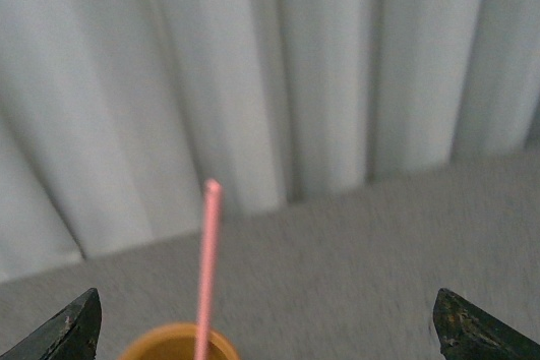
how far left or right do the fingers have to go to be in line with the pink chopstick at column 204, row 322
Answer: Left 0.9 in.
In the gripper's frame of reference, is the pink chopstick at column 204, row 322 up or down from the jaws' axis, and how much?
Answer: Down 4.7 in.
